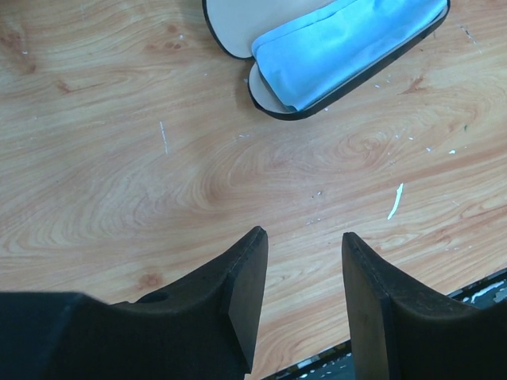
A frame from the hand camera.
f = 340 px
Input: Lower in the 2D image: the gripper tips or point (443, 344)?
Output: Point (443, 344)
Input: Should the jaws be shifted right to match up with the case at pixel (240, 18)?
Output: No
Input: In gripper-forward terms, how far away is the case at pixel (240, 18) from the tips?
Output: 16.4 centimeters
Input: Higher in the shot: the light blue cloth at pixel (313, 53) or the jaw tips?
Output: The light blue cloth at pixel (313, 53)
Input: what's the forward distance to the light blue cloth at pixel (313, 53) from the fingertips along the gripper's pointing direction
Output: 15.2 centimeters
